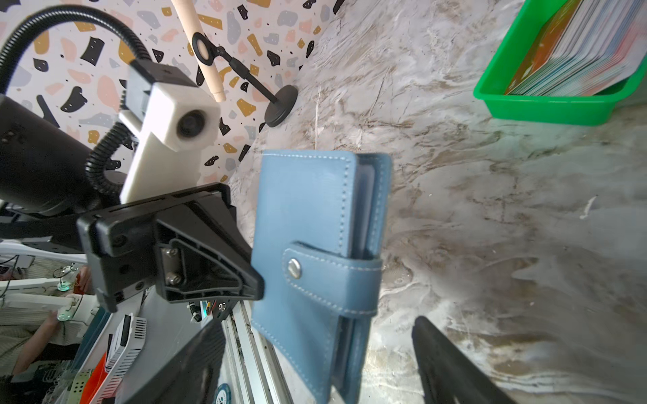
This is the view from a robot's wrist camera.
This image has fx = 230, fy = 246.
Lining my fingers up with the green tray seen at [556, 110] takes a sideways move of 18.9 cm right.
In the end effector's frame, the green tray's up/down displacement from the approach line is 6.7 cm up.
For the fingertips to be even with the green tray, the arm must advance 13.1 cm.
